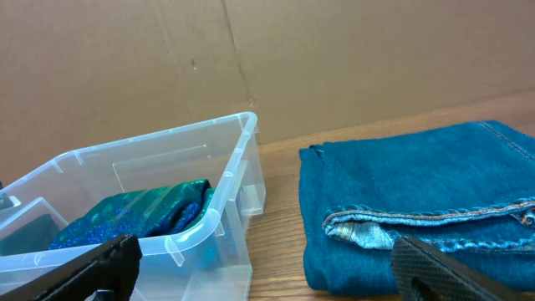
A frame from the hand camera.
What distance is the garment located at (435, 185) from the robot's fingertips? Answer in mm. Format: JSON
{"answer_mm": 280}
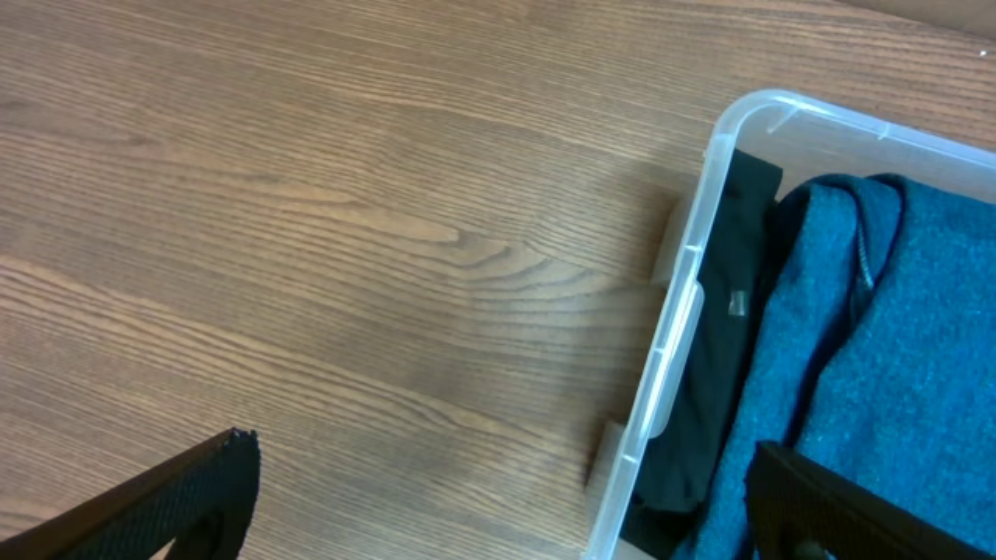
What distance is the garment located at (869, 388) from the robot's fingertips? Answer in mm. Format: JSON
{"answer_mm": 219}
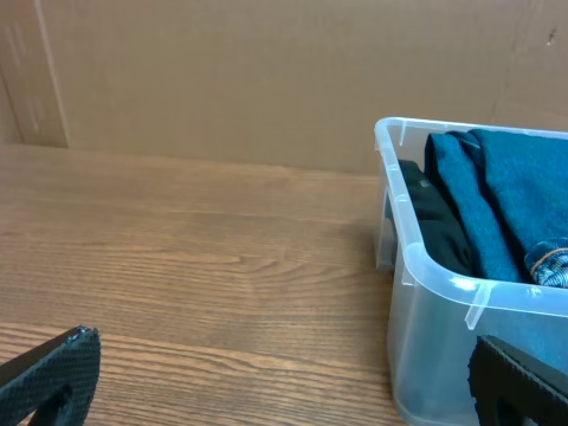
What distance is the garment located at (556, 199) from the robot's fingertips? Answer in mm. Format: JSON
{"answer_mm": 269}
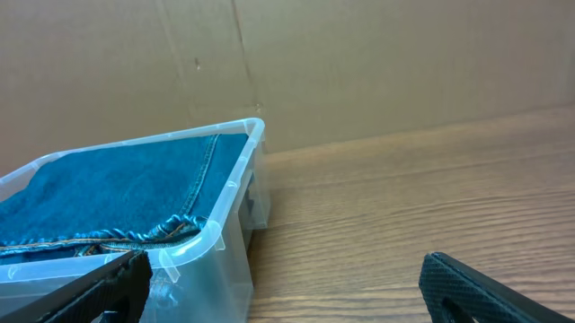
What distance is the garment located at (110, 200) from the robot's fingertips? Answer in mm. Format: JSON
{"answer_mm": 281}
